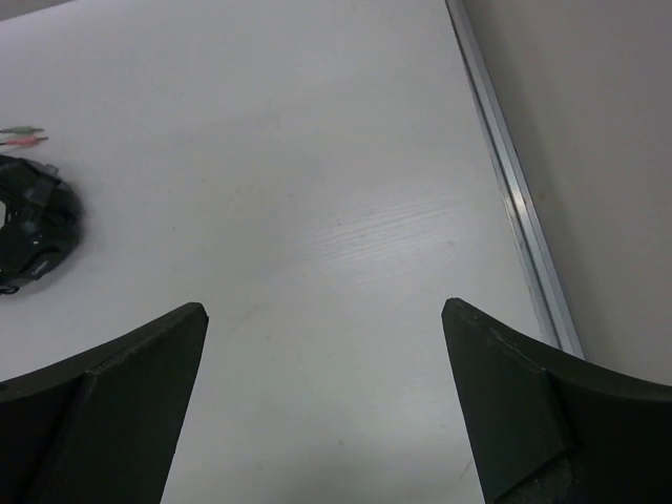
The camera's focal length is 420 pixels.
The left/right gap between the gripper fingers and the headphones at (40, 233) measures 30.8 cm left.
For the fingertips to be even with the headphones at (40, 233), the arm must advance 21.6 cm.
